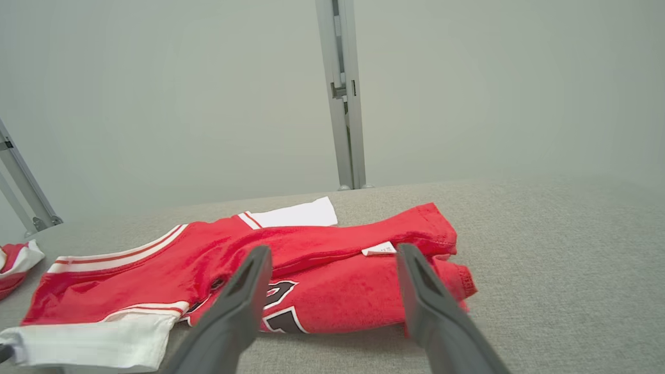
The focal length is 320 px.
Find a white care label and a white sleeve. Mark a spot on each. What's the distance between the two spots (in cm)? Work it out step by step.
White care label: at (383, 248), depth ≈ 26.8 cm
White sleeve: at (312, 213), depth ≈ 43.6 cm
Gap in the image plane ≈ 7.6 cm
Depth gap = 43.6 - 26.8 = 16.8 cm
Total distance = √(gap in the image plane² + depth gap²) = √(7.6² + 16.8²) = 18.4 cm
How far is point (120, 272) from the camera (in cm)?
36.2
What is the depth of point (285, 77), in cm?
75.7
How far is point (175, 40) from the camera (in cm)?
74.1
